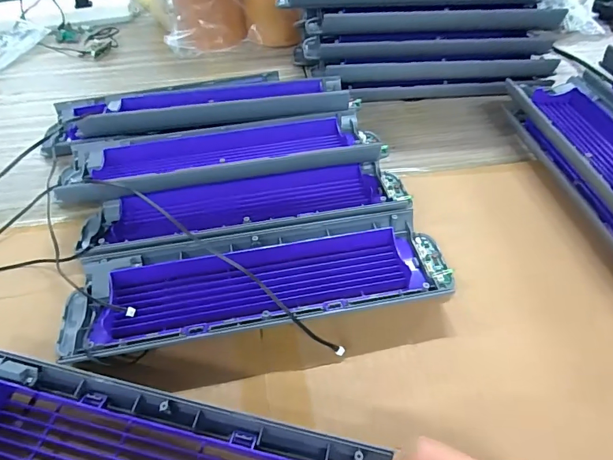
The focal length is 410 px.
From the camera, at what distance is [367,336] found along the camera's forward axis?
0.997ft

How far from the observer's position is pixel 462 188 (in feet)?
1.35

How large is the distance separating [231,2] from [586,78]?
1.545 ft

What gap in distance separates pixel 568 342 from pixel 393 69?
356 mm

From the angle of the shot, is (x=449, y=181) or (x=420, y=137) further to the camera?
(x=420, y=137)

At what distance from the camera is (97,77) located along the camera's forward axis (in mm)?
601

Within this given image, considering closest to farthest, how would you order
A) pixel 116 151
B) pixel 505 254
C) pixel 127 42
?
pixel 505 254 < pixel 116 151 < pixel 127 42

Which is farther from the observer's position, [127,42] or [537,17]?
[127,42]

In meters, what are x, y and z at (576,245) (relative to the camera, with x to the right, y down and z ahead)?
(0.234, 0.013, 0.353)

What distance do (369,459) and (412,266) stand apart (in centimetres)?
15.2

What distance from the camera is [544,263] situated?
0.34 metres

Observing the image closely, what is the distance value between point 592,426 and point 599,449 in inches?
0.53

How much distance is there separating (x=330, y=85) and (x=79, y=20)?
505 millimetres

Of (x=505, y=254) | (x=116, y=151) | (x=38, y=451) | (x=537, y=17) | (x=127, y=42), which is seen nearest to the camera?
(x=38, y=451)

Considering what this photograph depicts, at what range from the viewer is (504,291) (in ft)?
1.06

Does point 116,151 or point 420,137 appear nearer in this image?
point 116,151

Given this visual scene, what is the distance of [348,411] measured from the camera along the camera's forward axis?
271 millimetres

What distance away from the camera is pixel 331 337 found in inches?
11.84

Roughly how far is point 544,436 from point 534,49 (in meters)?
0.44

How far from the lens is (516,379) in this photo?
275mm

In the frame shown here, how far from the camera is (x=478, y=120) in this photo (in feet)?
1.66

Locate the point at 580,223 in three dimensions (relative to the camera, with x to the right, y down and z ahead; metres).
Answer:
(0.250, -0.006, 0.372)

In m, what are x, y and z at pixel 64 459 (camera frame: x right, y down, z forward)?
(-0.150, 0.142, 0.253)
